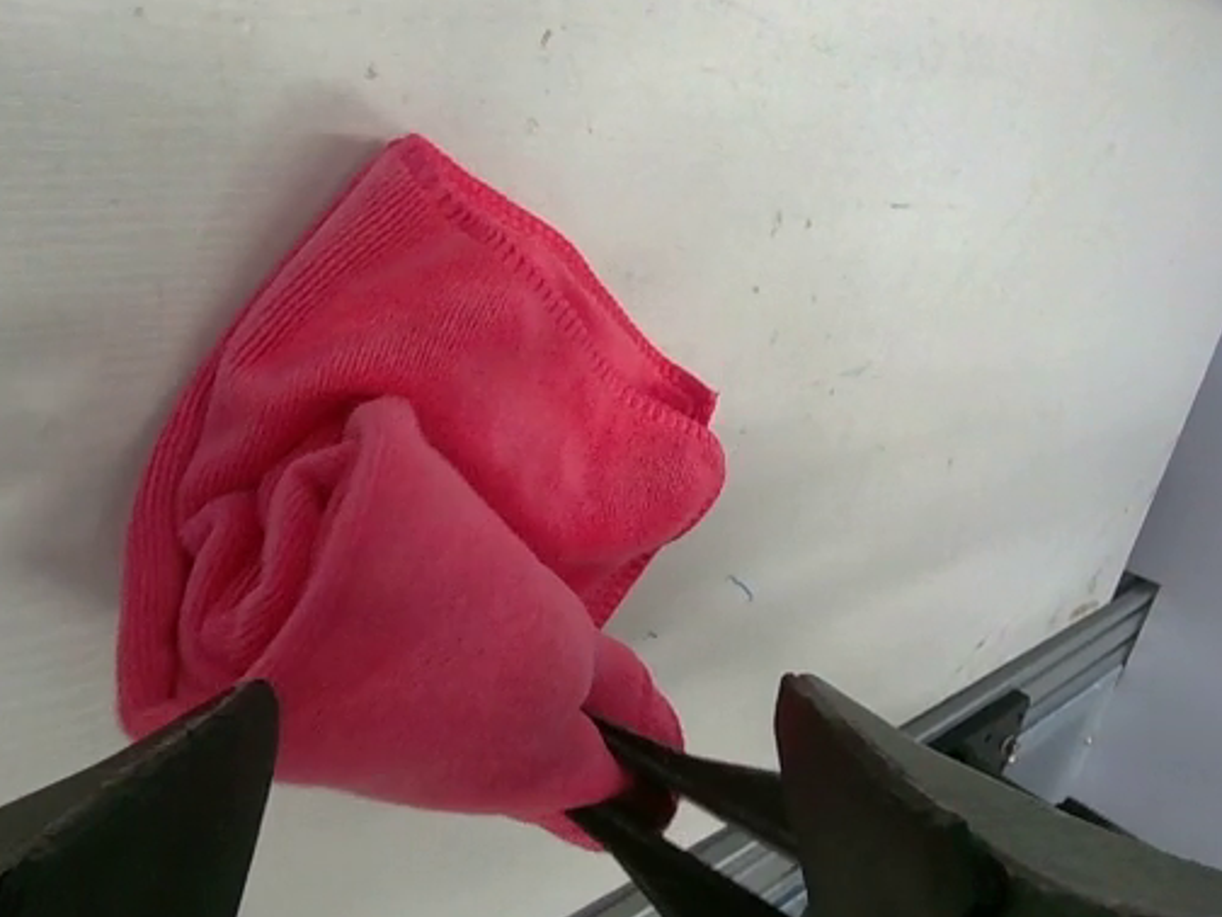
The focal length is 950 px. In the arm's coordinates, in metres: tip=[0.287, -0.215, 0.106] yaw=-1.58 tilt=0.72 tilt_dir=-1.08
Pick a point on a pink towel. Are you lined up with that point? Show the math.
Pink towel: at (432, 454)
Spot straight below the gripper: (403, 576)
Offset right in the image ≈ 0.018 m
Offset up in the image ≈ 0.012 m
Image right, in the arm's axes = (cos(yaw), sin(yaw)) = (cos(-1.58), sin(-1.58)) = (-0.009, -1.000)
Image up, in the arm's axes = (-sin(yaw), cos(yaw)) = (1.000, -0.009)
Move = offset right * image right + offset up * image up = 0.018 * (-0.009, -1.000) + 0.012 * (1.000, -0.009) = (0.012, -0.018) m
Target = tip + move = (0.287, -0.215) + (0.012, -0.018) = (0.299, -0.233) m
Length of the move = sqrt(0.012^2 + (-0.018)^2) = 0.022 m
Lined up (within 0.02 m)? 0.022 >= 0.02, so no
